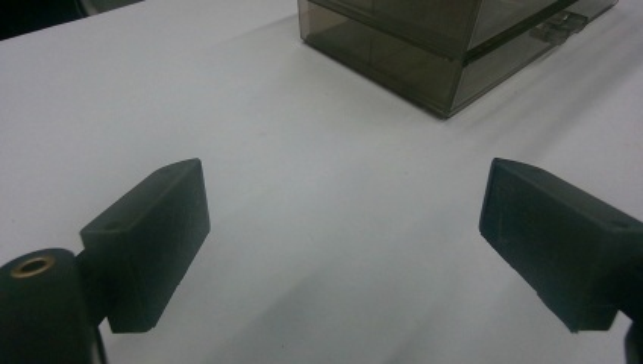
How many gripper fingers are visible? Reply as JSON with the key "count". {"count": 2}
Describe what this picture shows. A dark two-fingered gripper is held open above a plain white surface, with part of a smoky see-through box at the top of the view.
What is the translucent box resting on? The translucent box is resting on a white surface.
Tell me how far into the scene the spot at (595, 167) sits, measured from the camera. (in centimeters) 16
